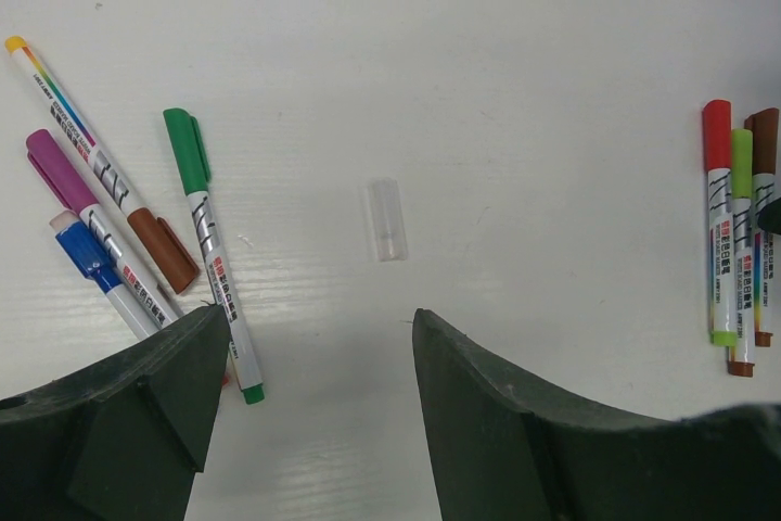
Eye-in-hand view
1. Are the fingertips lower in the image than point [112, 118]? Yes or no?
Yes.
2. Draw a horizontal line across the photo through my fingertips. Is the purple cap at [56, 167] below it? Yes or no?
No.
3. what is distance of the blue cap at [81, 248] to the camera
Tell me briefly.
That's 8.0 inches.
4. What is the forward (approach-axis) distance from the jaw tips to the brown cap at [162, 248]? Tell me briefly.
Close to 2.2 inches.
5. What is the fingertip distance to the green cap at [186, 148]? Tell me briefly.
approx 4.6 inches
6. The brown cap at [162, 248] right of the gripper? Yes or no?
No
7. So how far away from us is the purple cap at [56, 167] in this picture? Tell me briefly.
That's 8.2 inches.
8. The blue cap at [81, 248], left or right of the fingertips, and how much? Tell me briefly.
I'd say 4.1 inches to the left.
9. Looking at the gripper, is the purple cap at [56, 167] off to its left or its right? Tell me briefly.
Confirmed: left.
